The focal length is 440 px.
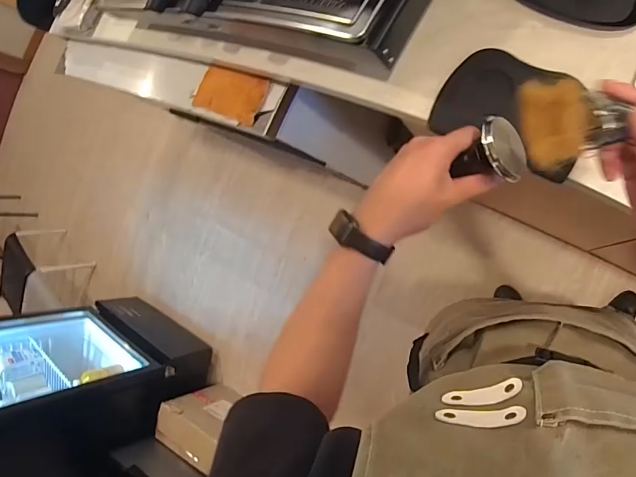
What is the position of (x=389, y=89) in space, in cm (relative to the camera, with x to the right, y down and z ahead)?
(9.2, -21.9, 61.5)

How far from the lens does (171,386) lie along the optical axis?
1.515 meters

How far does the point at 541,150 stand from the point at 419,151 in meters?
0.144

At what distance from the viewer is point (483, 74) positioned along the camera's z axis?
75.8cm

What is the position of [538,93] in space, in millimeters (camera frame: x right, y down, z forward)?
(127, -93, 234)

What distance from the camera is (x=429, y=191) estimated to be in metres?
0.382

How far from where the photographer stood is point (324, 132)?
98.0 centimetres

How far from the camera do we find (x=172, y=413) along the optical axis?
1.417 metres

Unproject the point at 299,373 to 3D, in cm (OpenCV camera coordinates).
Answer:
(-2.0, 11.7, 38.1)

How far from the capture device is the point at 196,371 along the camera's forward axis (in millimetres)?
1676

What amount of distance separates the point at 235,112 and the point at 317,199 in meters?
0.829

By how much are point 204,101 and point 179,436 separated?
41.51 inches

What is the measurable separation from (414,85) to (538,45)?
18.6 centimetres

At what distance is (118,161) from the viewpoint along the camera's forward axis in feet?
6.625

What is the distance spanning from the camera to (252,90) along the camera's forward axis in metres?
0.786

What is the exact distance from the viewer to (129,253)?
6.645ft
